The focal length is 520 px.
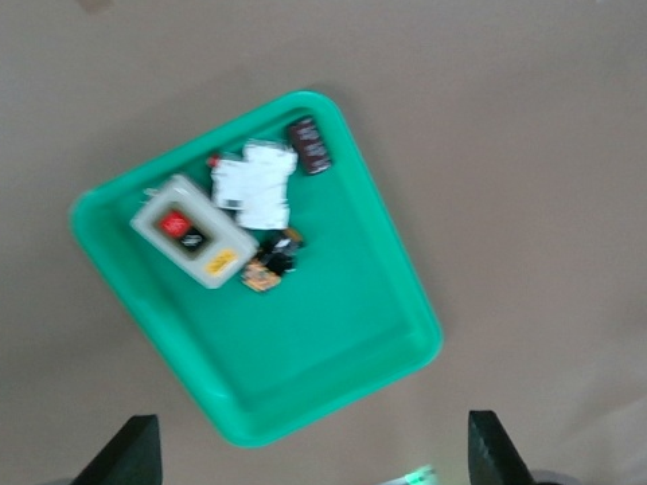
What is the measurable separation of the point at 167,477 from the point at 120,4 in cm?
51.3

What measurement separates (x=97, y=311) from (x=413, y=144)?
0.36 m

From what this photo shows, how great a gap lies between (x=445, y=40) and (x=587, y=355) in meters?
0.44

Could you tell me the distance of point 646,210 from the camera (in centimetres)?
58.1

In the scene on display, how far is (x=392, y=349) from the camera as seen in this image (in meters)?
0.59

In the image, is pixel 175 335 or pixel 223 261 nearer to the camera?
pixel 223 261

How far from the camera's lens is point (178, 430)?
1.983 ft

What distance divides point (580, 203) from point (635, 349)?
0.24 meters

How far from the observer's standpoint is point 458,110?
0.51 meters

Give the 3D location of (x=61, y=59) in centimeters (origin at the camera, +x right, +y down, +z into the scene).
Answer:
(-22.2, -15.5, 44.5)

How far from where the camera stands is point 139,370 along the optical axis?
568 mm

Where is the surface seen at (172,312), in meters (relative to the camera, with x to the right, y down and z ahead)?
(-0.152, 0.071, 0.540)

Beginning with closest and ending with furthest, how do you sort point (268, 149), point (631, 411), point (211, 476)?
1. point (268, 149)
2. point (211, 476)
3. point (631, 411)

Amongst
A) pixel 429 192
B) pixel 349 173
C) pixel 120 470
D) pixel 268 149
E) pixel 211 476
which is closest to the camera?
pixel 120 470

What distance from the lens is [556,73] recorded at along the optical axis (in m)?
0.51

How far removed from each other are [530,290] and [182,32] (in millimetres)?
461

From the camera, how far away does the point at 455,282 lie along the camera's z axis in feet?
1.91

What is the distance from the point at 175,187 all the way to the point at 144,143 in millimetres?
61

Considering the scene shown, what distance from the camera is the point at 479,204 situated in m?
0.55

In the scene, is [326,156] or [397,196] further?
[397,196]

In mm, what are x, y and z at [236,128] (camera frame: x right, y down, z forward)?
(-78, -103, 468)

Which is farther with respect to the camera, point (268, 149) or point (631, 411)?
point (631, 411)

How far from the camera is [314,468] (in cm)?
65.4
